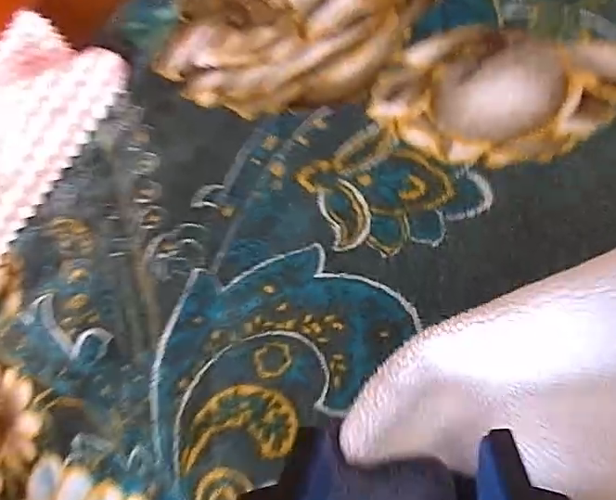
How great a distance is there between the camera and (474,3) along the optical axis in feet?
0.888

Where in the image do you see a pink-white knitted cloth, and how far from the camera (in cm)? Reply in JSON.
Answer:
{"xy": [16, 159], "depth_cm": 37.3}

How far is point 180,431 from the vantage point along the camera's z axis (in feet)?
0.794

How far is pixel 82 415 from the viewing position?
0.891 feet

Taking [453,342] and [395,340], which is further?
[395,340]

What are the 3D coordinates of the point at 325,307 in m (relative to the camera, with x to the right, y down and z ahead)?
(0.007, 0.024, 0.237)

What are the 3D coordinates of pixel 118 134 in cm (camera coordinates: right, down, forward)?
(-12.6, -7.6, 35.8)

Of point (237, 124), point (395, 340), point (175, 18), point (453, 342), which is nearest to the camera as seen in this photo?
point (453, 342)

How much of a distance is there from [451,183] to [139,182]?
0.184 meters

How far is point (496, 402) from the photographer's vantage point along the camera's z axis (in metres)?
0.157

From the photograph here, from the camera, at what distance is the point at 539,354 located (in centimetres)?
15.5

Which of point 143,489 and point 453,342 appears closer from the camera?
point 453,342

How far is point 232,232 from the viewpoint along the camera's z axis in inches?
10.90

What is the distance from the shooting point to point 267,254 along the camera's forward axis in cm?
26.2

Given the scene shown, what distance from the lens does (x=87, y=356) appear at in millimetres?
286

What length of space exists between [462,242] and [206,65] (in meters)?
0.212

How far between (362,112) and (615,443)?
192 millimetres

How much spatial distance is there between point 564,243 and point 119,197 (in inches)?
9.74
